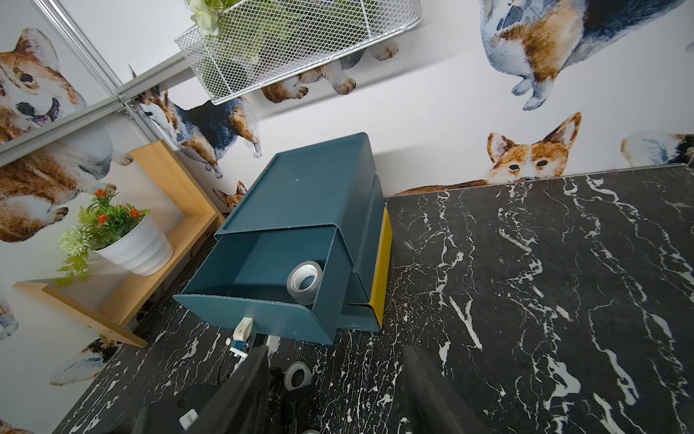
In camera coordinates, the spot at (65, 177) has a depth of 57.1 cm.
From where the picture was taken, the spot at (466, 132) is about 50.5 cm away.
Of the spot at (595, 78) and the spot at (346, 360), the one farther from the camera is the spot at (595, 78).
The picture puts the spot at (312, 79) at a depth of 53.2 cm.
